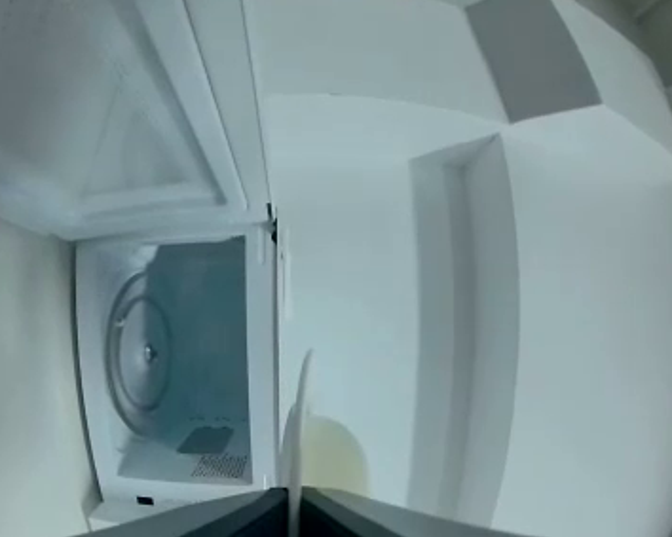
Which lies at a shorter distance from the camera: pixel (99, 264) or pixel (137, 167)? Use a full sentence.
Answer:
The nearer to the camera, of pixel (99, 264) and pixel (137, 167), is pixel (137, 167).
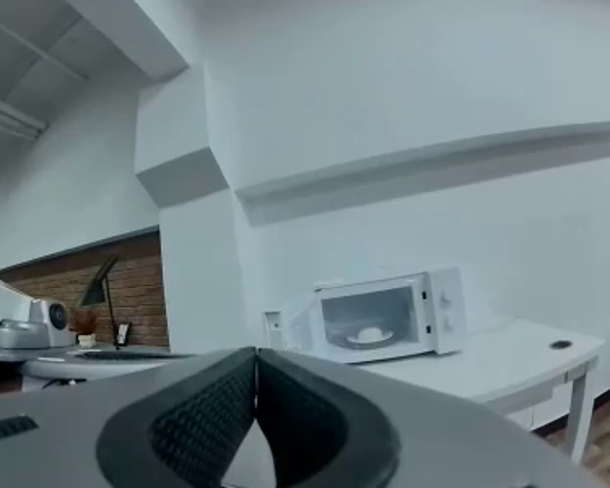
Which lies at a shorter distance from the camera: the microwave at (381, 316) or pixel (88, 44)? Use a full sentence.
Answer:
The nearer to the camera, of the microwave at (381, 316) and pixel (88, 44), is the microwave at (381, 316).
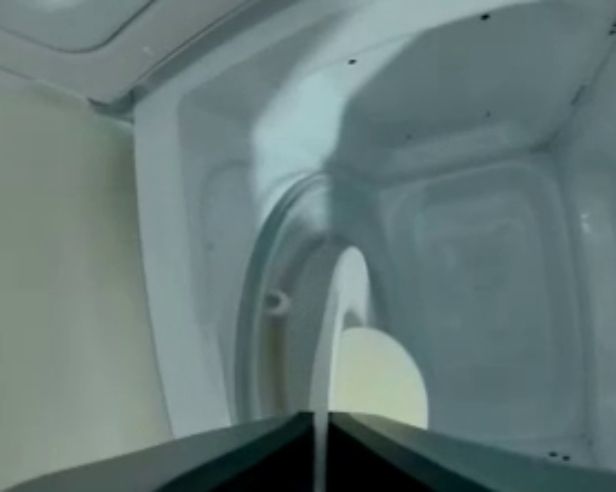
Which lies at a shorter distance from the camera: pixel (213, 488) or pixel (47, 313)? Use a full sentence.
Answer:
The nearer to the camera, of pixel (213, 488) and pixel (47, 313), is pixel (213, 488).
